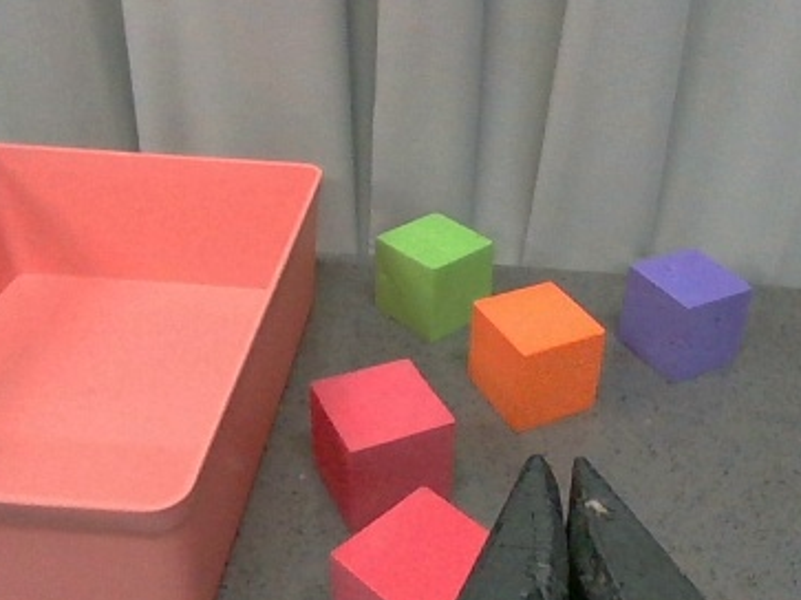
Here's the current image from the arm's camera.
Q1. is the purple cube at x=682, y=303 over 5 cm wide
1: No 2: Yes
A1. 2

Q2. Tell me how far into the scene the pink cube at x=400, y=574 sits, measured from the camera.
1: 37 cm 2: 61 cm
A2. 1

Q3. Guess how far the purple cube at x=682, y=303 is from the lens.
1: 158 cm 2: 94 cm 3: 57 cm 4: 34 cm
A3. 3

